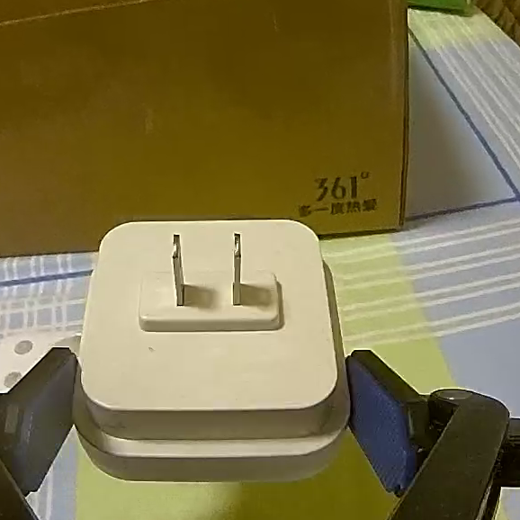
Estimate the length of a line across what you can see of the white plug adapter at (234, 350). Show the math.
Physical size ≈ 5.1 cm
Opposite edges: (76, 353), (343, 349)
Size in the image = √((343 − 76)² + (353 − 349)²) = 267 px
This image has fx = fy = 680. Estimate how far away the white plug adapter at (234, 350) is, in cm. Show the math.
Distance = focal length × physical size ÷ size in the image = 680 × 5.1 ÷ 267 = 13.0 cm
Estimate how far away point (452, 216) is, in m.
0.316
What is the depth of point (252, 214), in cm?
31.0
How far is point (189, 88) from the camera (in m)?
0.268
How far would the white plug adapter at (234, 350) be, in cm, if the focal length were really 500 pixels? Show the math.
Distance = focal length × physical size ÷ size in the image = 500 × 5.1 ÷ 267 = 9.6 cm
